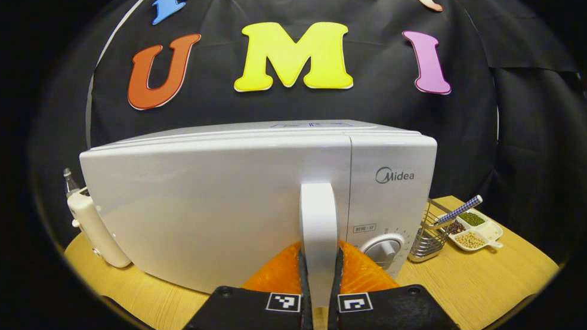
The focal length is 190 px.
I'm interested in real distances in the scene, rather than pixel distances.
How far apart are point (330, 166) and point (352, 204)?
0.035 m

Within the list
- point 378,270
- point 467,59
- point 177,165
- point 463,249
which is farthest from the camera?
point 467,59

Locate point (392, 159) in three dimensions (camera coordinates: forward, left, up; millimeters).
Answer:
(110, -63, 4)

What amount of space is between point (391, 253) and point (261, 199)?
0.114 meters

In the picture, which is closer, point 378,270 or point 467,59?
point 378,270

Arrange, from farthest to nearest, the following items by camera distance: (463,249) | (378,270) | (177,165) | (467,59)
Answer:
(467,59) → (463,249) → (177,165) → (378,270)

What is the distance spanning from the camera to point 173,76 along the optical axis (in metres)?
0.452

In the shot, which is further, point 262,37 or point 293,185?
point 262,37

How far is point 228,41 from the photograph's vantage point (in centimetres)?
45.1

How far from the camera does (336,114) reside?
20.20 inches

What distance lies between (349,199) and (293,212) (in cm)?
3.9

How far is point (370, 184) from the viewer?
0.381 ft

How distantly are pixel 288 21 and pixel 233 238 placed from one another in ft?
2.157

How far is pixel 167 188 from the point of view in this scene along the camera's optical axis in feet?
0.395

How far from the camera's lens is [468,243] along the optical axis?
213 millimetres

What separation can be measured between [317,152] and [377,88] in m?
0.507

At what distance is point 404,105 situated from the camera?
0.486m

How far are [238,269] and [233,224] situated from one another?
0.198 feet

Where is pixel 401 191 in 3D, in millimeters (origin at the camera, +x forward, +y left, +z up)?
(118, -76, -22)

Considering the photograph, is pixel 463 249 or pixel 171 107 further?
pixel 171 107

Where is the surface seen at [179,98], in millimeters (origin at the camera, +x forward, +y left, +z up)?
(474, 355, 220)

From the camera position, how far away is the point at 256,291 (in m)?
0.069

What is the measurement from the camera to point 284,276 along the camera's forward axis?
0.296ft
